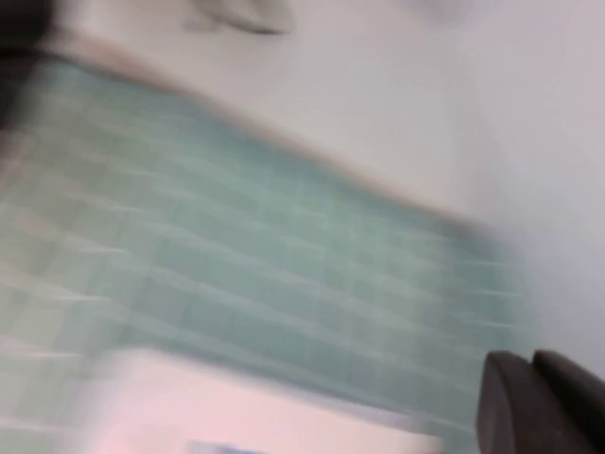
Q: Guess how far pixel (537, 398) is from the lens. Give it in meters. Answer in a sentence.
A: Pixel (537, 398) sits about 0.092 m away.
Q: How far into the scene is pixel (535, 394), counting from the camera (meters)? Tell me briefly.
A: 0.093 m, roughly.
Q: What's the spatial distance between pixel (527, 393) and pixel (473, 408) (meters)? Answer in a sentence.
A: That's roughly 0.460 m.
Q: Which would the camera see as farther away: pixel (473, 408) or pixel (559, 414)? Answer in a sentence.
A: I'd go with pixel (473, 408).
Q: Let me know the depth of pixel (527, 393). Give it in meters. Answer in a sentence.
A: The camera is 0.093 m from pixel (527, 393).
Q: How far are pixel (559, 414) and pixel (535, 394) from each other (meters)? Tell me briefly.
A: Close to 0.005 m.
